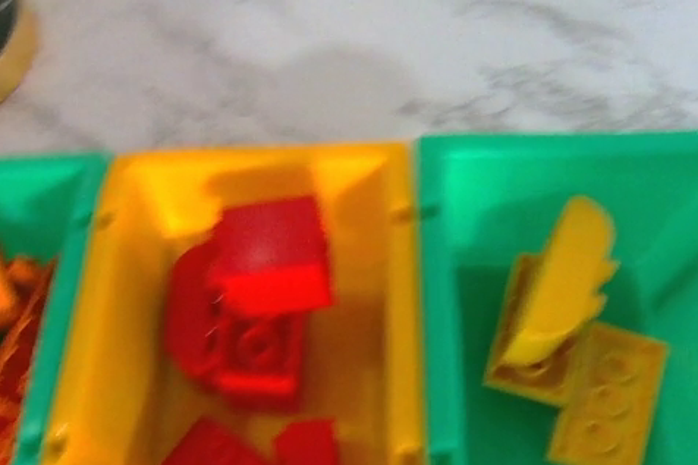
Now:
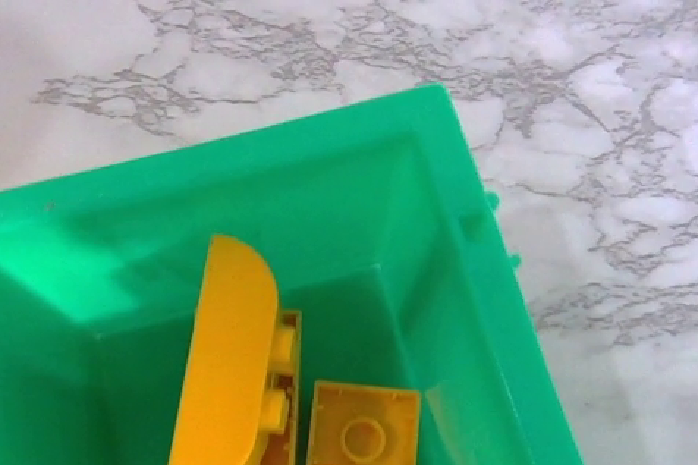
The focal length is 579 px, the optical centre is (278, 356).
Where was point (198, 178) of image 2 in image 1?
[593, 152]
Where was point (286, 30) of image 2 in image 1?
[587, 102]
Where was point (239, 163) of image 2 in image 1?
[620, 150]
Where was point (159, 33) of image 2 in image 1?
[490, 88]
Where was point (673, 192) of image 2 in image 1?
out of view
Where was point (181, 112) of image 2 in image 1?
hidden
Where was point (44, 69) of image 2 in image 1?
[406, 93]
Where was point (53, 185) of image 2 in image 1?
[504, 138]
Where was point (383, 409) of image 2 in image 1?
[634, 352]
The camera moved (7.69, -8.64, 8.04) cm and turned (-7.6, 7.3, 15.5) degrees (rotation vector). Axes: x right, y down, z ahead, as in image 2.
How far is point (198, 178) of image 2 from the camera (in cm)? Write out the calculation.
Match in image 1: (593, 152)
Lens distortion: small
Without the rotation = (593, 152) rotated by (7.6, -7.3, -15.5) degrees = (446, 6)
Disparity in x = 446 - 198 = 248 px
Pixels from centre = 446 - 278 = 168 px
Depth = (focal length × move right - pixels from centre × move ahead) / disparity = (579 × 7.69 - 168 × 8.04) / 248 = (4452.51 - 1350.72) / 248 = 3101.79 / 248 = 12.5 cm
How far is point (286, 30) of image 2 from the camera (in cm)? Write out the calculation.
Match in image 1: (587, 102)
Lens distortion: small
Without the rotation = (587, 102) rotated by (7.6, -7.3, -15.5) degrees = (429, -47)
Disparity in x = 429 - 286 = 143 px
Pixels from centre = 429 - 278 = 151 px
Depth = (focal length × move right - pixels from centre × move ahead) / disparity = (579 × 7.69 - 151 × 8.04) / 143 = (4452.51 - 1214.04) / 143 = 3238.47 / 143 = 22.6 cm
